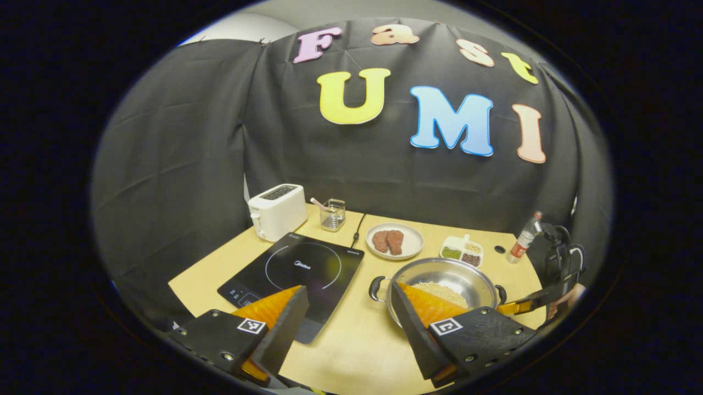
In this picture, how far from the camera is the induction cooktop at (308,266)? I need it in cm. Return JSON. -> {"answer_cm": 44.7}
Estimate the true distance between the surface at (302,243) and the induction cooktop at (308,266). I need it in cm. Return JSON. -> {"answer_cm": 12.0}
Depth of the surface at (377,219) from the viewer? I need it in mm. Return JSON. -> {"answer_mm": 810}
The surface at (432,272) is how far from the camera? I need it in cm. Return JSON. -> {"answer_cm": 42.5}
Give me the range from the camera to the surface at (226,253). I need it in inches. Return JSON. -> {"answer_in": 20.1}
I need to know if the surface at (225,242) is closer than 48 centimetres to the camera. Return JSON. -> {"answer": false}
